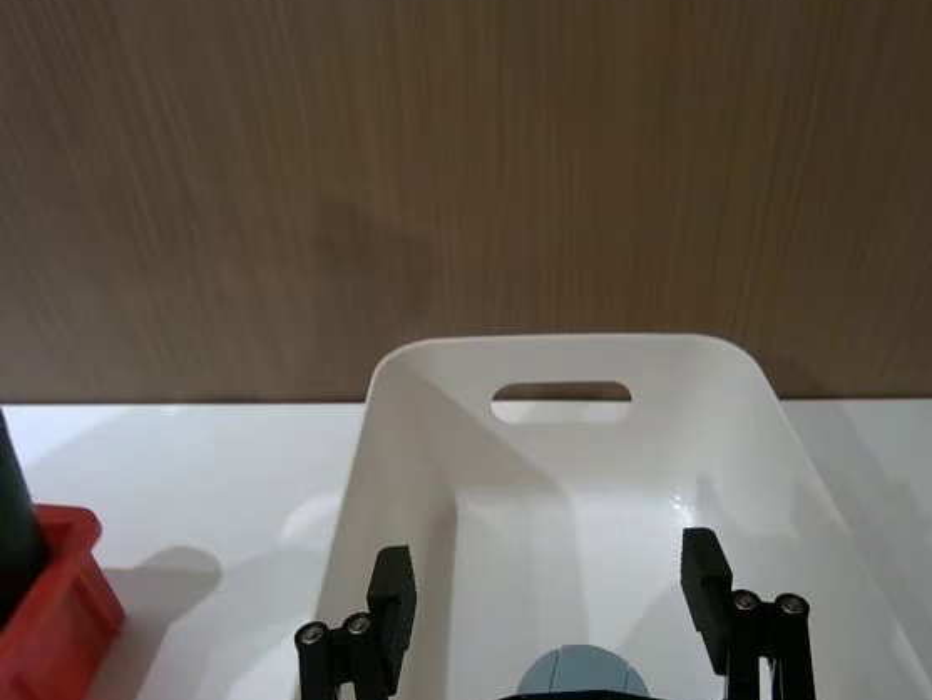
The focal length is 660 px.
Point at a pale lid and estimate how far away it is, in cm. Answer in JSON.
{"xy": [581, 674], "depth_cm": 24.1}
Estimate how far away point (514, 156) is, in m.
0.385
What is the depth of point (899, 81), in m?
0.361
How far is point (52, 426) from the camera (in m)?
0.474
